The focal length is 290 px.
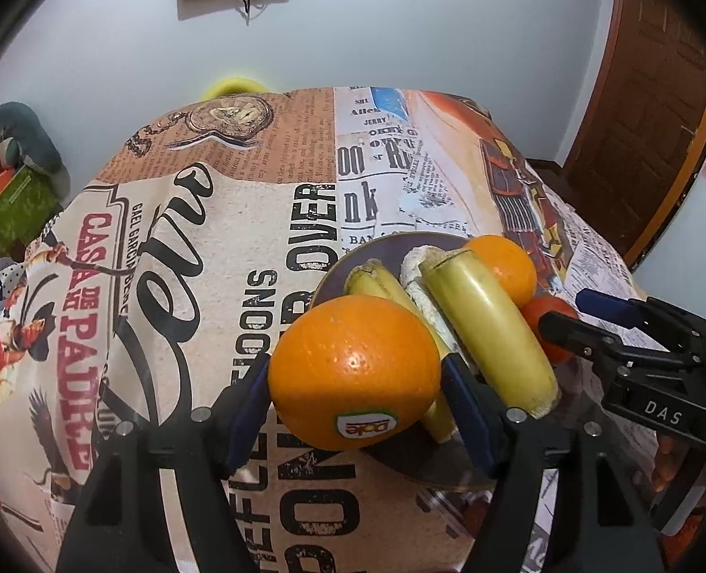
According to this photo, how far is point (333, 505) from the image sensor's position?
0.114 meters

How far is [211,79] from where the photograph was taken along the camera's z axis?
769 mm

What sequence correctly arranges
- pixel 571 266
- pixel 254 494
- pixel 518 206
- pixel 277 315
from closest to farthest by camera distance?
pixel 254 494 < pixel 277 315 < pixel 571 266 < pixel 518 206

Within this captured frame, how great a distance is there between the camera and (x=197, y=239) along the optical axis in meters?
0.213

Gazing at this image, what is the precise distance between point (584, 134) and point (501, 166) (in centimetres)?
187.3

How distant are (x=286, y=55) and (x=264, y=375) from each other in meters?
1.167

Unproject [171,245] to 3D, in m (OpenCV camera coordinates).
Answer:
(-0.145, -0.032, 0.193)

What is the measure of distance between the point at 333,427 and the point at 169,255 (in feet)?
0.602

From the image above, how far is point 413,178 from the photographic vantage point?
28.8 cm

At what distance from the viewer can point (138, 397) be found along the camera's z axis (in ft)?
0.435

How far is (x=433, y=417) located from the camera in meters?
0.128

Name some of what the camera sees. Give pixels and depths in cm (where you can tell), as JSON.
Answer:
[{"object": "brown door", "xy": [657, 123]}, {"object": "bananas", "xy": [490, 341], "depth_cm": 13.6}, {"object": "Dole orange", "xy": [354, 372], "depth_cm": 8.5}]

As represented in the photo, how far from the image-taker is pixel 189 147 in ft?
0.873

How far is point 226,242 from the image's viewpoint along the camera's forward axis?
222 mm

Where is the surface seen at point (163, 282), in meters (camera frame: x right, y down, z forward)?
(-0.141, -0.003, 0.178)

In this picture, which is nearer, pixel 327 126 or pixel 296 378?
pixel 296 378

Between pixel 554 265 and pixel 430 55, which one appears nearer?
pixel 554 265

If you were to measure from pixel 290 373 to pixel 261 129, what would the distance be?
1.120 feet
